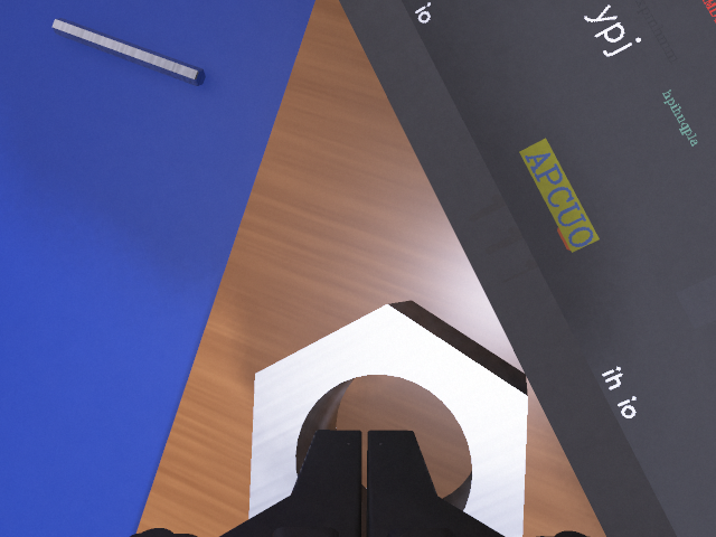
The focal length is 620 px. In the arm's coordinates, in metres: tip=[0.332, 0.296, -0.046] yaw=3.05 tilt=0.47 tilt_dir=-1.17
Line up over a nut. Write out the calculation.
Nut: at (417, 358)
Going straight down, the gripper lands at: (394, 437)
Error right in the image ≈ 0.008 m
Error up in the image ≈ 0.016 m
Image right, in the arm's axes = (cos(yaw), sin(yaw)) = (cos(3.05), sin(3.05)) = (-0.996, 0.091)
Image up, in the arm's axes = (-sin(yaw), cos(yaw)) = (-0.091, -0.996)
Move = error right × image right + error up × image up = 0.008 × (-0.996, 0.091) + 0.016 × (-0.091, -0.996) = (-0.009, -0.015) m
New position = tip + move = (0.332, 0.296) + (-0.009, -0.015) = (0.323, 0.281) m
Length of the move = √((-0.009)² + (-0.015)²) = 0.017 m
Lined up before moving (within 0.02 m)? 0.017 < 0.02, so yes
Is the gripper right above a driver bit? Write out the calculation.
Driver bit: at (130, 52)
Going straight down, the gripper lands at: (394, 437)
Error right in the image ≈ -0.052 m
Error up in the image ≈ 0.070 m
Image right, in the arm's axes = (cos(yaw), sin(yaw)) = (cos(3.05), sin(3.05)) = (-0.996, 0.091)
Image up, in the arm's axes = (-sin(yaw), cos(yaw)) = (-0.091, -0.996)
Move = error right × image right + error up × image up = -0.052 × (-0.996, 0.091) + 0.070 × (-0.091, -0.996) = (0.045, -0.074) m
New position = tip + move = (0.332, 0.296) + (0.045, -0.074) = (0.377, 0.222) m
Length of the move = √(0.045² + (-0.074)²) = 0.087 m
Lined up (within 0.02 m)? 0.087 ≥ 0.02, so no
